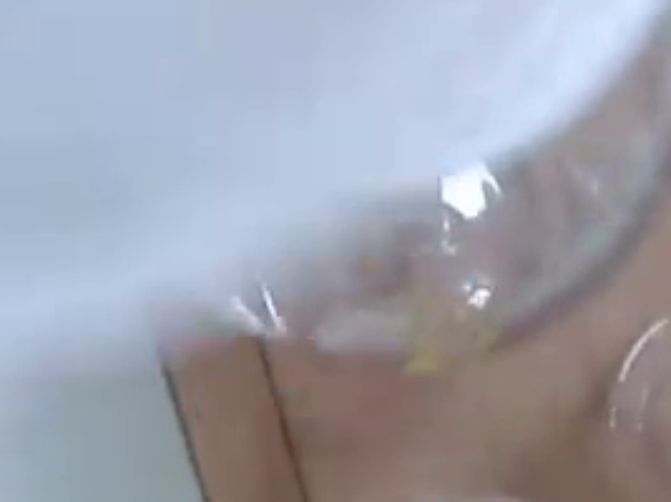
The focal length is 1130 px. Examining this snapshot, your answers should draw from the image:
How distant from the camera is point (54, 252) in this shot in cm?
16.7

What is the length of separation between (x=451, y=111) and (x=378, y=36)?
0.050ft

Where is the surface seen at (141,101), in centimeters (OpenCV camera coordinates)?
(-2.8, -2.2, 17.0)

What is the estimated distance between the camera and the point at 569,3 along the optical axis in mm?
167

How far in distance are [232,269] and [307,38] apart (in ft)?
0.115

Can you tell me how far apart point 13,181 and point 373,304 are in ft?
0.187

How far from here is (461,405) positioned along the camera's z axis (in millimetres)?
152

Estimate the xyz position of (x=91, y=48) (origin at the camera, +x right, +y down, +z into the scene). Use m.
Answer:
(-0.036, -0.030, 0.171)

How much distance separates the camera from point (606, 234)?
0.157 m

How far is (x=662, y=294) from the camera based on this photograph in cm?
15.5

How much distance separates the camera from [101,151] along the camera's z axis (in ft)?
0.555

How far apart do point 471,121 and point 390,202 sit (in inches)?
0.64

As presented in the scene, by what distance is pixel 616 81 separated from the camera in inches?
6.50

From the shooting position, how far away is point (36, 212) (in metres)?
0.168

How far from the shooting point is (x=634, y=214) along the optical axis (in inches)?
6.20

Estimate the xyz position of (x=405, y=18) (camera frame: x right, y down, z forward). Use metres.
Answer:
(0.010, -0.033, 0.168)

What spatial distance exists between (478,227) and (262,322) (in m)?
0.033

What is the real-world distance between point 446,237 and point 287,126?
0.094 ft
